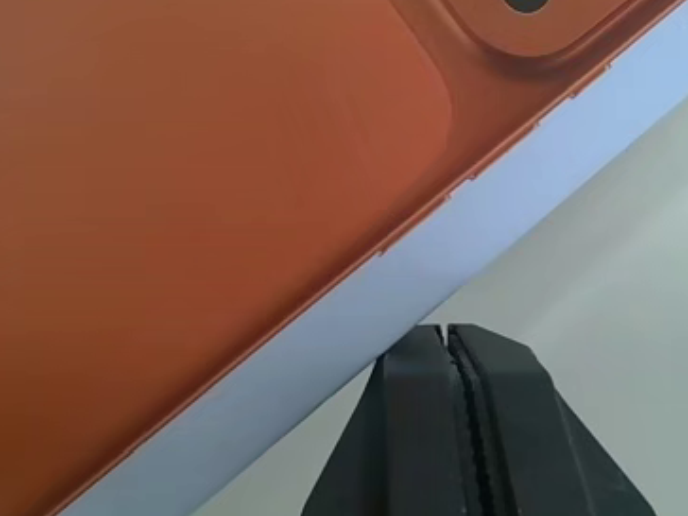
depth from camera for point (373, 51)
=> 102 millimeters
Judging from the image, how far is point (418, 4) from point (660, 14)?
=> 31 millimeters
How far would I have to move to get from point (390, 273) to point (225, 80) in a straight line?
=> 34 millimeters
